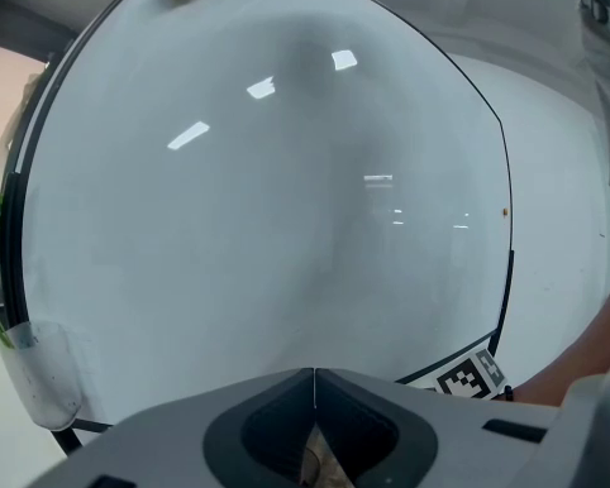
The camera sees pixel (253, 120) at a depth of 20.0 centimeters.
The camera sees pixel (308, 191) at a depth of 22.1 centimeters.
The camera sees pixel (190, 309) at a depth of 17.5 centimeters.
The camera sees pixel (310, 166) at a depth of 22.3 centimeters.
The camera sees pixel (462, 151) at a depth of 35.3 centimeters.
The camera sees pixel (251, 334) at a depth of 19.6 centimeters.
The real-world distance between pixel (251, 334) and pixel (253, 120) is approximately 24.0 centimeters.
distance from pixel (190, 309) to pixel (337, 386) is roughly 16.9 centimeters
